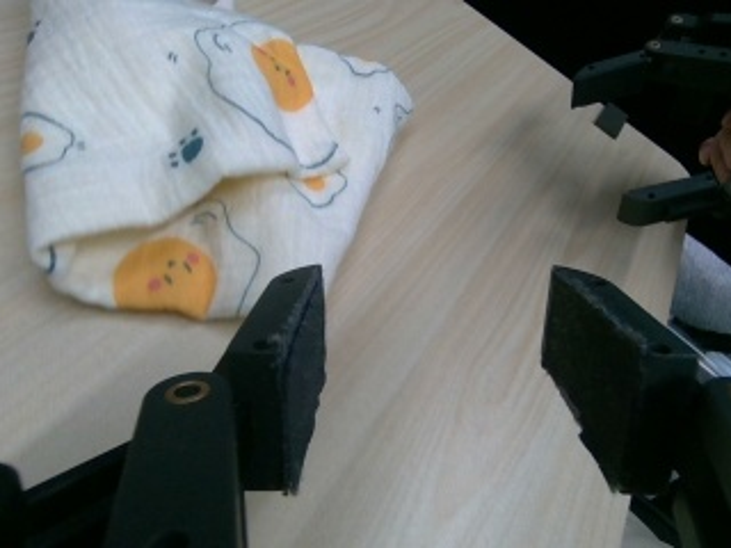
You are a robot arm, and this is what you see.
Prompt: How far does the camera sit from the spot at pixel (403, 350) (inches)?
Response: about 8.0 in

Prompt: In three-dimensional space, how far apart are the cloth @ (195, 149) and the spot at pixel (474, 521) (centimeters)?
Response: about 16.7 cm

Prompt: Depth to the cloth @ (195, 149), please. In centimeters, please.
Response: about 18.3 cm

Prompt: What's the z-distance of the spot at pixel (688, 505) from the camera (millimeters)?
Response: about 65 mm

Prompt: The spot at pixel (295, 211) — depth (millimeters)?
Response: about 195 mm

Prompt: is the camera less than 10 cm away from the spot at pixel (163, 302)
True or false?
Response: false

